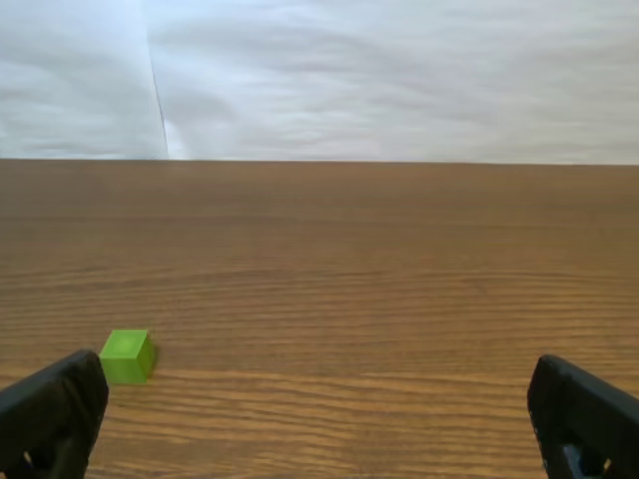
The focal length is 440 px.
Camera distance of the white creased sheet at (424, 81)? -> 0.575 m
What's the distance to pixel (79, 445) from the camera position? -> 0.089 m
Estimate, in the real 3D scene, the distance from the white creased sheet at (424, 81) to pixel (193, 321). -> 0.426 m
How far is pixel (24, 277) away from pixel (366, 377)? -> 0.331 m
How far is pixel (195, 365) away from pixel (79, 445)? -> 0.234 m
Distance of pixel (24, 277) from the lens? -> 0.403 m
